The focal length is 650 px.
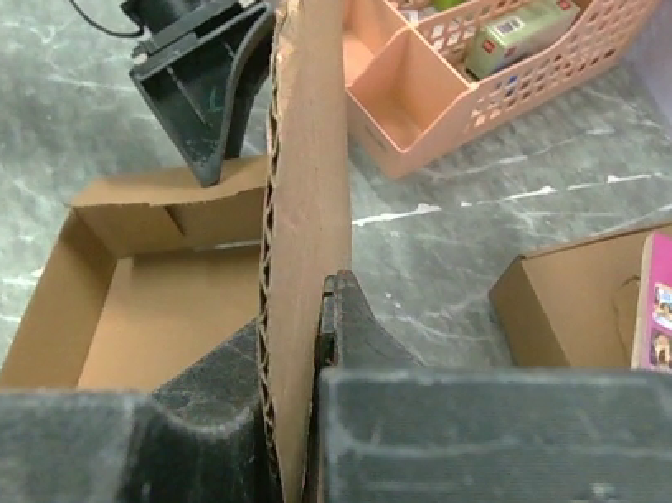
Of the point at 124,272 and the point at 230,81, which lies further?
the point at 124,272

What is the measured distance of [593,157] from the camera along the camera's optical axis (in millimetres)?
617

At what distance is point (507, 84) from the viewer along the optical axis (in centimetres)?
55.9

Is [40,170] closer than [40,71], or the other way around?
[40,170]

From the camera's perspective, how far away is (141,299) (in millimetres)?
462

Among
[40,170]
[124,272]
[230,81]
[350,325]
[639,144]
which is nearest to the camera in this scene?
[350,325]

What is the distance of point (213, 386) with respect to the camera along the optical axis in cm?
8.2

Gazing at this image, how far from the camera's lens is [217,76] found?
407 mm

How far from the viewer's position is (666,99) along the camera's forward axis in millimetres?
676

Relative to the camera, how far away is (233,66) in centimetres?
40.4

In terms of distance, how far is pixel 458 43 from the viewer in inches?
24.05

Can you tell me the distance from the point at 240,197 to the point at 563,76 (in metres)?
0.378

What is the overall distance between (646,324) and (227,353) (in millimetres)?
385

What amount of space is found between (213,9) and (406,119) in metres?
0.246

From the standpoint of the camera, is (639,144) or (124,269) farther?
(639,144)

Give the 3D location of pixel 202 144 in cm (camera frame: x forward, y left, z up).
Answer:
(41.4, 8.5, 6.9)

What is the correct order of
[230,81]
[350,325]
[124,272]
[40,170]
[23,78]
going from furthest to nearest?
[23,78] > [40,170] > [124,272] > [230,81] > [350,325]

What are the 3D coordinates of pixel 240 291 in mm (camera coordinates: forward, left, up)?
(460, 67, -27)

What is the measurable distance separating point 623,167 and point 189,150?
424 mm

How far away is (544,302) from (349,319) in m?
0.380

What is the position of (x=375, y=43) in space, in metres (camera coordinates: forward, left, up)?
(0.595, -0.037, 0.195)

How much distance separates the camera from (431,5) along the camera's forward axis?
26.45 inches

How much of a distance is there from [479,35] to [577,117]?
133mm
